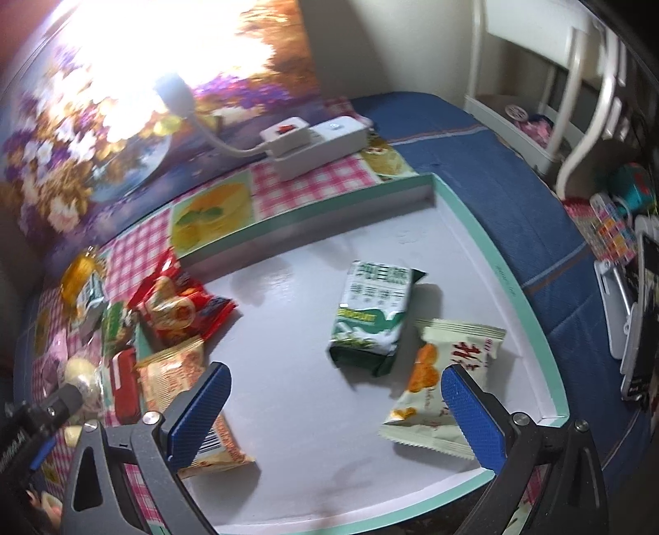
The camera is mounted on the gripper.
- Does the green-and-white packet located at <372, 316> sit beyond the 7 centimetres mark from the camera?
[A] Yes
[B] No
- A
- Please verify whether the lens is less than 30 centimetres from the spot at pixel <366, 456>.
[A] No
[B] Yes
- B
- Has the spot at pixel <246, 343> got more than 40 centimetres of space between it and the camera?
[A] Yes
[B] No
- B
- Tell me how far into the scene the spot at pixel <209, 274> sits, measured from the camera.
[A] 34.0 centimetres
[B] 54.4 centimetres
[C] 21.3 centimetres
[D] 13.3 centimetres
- C
